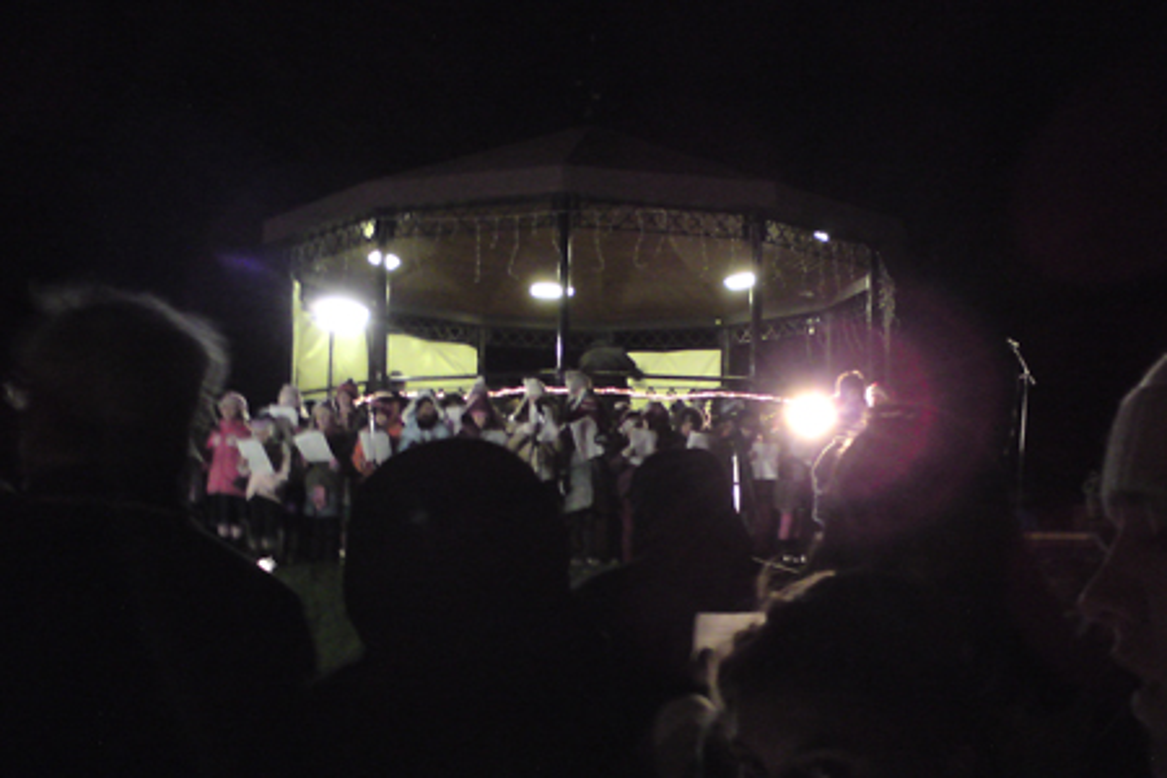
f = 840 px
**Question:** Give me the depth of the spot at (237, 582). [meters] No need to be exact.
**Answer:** 1.81 meters

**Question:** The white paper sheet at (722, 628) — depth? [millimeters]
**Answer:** 2399 millimeters

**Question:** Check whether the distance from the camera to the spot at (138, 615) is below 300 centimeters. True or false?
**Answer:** True

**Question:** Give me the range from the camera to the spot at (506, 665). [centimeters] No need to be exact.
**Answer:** 196 centimeters

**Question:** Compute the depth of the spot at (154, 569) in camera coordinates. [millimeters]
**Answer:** 1742 millimeters

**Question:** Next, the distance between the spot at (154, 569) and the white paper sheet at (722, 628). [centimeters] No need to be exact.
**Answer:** 147 centimeters

